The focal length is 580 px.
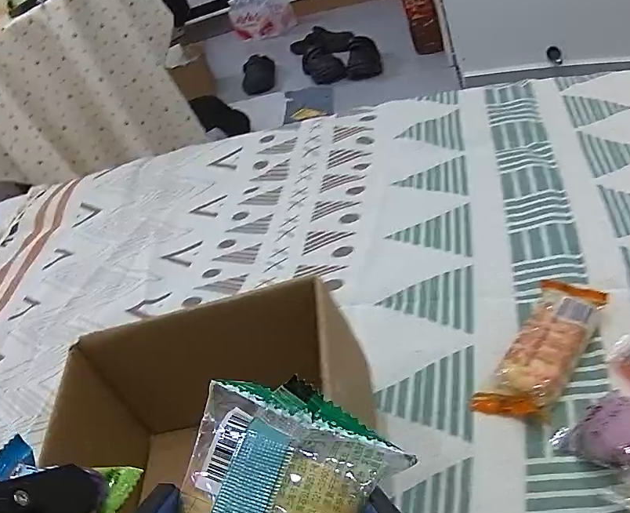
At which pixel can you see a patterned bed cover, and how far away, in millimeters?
(449, 215), 479 millimeters

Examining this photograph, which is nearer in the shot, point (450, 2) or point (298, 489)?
point (298, 489)

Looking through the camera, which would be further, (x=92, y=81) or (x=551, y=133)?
(x=92, y=81)

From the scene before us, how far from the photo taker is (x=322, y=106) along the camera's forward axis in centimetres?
179.3

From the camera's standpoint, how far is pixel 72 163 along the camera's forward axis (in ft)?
3.00

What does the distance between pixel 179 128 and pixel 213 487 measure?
963 mm

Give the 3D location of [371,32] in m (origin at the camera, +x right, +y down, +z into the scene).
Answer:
(0.230, -0.894, 2.200)

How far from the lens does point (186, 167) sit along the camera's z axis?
0.71 m

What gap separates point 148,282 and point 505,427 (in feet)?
1.17

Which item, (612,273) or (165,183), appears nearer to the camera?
(612,273)

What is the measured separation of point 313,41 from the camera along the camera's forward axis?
2042mm

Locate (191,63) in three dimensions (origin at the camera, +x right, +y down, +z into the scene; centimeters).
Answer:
(-43.6, -72.0, 204.2)

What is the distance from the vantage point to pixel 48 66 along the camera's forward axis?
0.83m

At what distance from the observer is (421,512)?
27.9cm

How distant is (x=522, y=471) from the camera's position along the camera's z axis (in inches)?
11.05

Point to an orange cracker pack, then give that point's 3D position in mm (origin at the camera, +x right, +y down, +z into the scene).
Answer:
[541, 350], at (131, 50, 316)

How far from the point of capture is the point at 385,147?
0.59 m

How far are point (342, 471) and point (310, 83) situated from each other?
195.1 cm

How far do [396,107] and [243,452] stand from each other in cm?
57.6

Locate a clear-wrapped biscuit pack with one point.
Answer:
(275,505)
